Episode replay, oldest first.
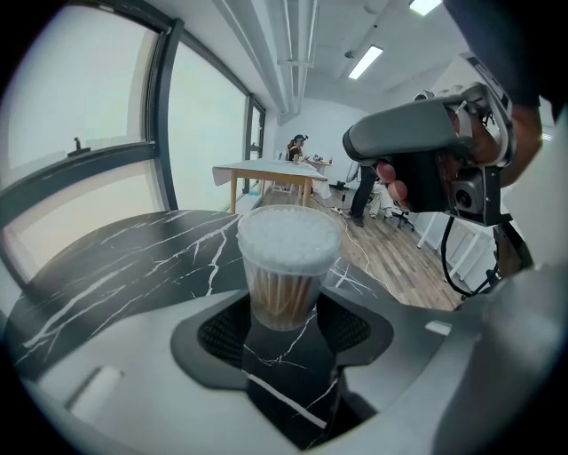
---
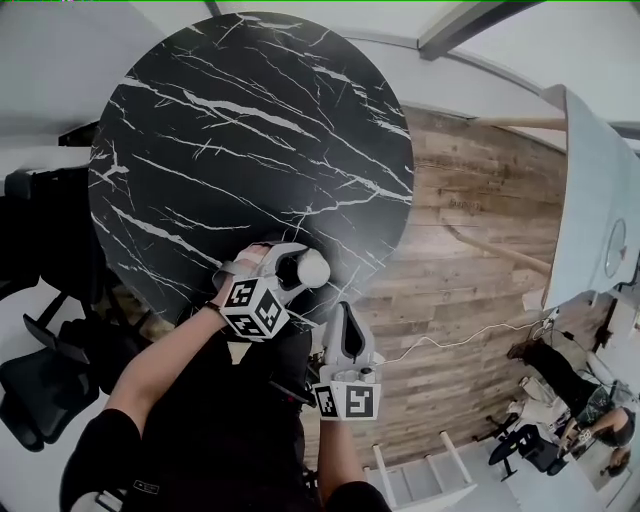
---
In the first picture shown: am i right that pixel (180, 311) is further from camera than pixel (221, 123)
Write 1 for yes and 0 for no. 0
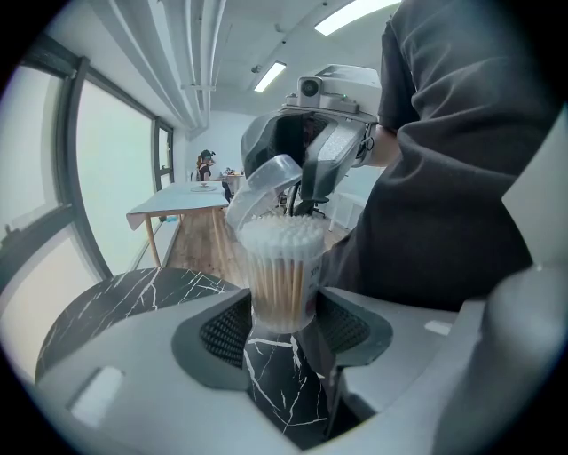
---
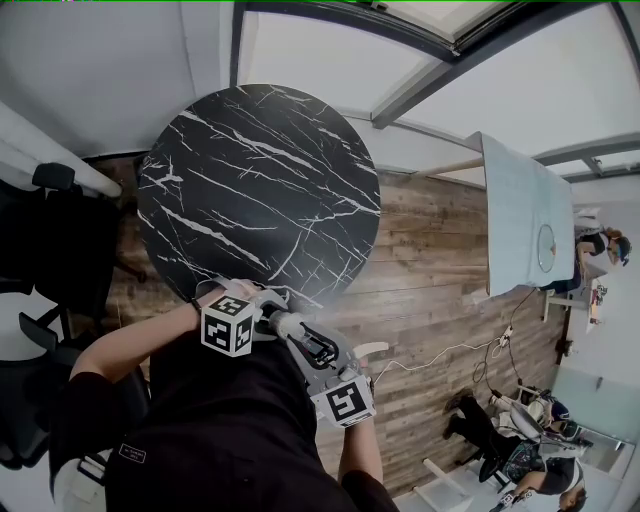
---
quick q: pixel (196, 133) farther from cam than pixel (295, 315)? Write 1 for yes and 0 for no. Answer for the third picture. 1
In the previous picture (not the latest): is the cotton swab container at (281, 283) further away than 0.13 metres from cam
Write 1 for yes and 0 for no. 0
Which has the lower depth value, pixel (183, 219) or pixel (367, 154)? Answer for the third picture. Pixel (367, 154)
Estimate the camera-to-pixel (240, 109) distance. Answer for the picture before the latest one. 3.05 metres
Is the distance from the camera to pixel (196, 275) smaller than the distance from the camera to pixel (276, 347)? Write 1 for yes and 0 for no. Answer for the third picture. 0
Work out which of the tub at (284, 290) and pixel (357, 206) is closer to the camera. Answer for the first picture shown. The tub at (284, 290)
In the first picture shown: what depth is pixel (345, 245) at 1.47 metres
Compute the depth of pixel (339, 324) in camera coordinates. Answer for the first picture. 0.08 metres
